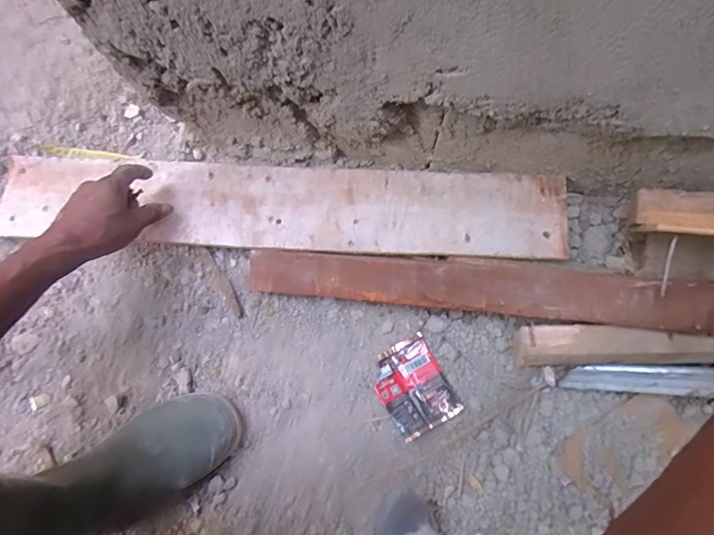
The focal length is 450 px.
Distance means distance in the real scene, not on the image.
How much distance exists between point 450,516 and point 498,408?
144 millimetres

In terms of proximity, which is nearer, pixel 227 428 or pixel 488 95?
pixel 488 95

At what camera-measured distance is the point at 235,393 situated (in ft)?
1.900

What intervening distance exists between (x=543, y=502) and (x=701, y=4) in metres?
0.520

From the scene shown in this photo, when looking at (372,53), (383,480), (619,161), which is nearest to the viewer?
(372,53)

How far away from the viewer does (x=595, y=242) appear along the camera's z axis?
1.884 ft

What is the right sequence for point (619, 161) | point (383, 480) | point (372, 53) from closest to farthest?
point (372, 53), point (619, 161), point (383, 480)

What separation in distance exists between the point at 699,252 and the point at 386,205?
1.291 ft

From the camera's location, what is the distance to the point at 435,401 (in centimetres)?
56.6

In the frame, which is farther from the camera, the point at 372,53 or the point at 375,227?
the point at 375,227

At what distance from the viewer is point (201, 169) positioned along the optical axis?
62.1 centimetres

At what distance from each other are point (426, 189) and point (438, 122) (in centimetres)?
9.8

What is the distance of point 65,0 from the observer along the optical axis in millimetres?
371

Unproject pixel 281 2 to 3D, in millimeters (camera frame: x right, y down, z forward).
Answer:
(-57, -200, 340)

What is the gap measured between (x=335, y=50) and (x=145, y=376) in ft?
1.516

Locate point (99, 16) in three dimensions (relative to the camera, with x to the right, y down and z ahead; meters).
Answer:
(-0.221, -0.216, 0.390)

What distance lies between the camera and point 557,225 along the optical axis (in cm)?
54.6

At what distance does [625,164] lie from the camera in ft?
1.677

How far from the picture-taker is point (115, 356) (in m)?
0.592

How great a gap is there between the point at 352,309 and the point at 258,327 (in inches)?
4.98

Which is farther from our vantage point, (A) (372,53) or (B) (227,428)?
(B) (227,428)

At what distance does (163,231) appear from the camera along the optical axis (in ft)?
1.928

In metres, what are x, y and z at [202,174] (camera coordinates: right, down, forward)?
(-0.211, -0.127, 0.618)
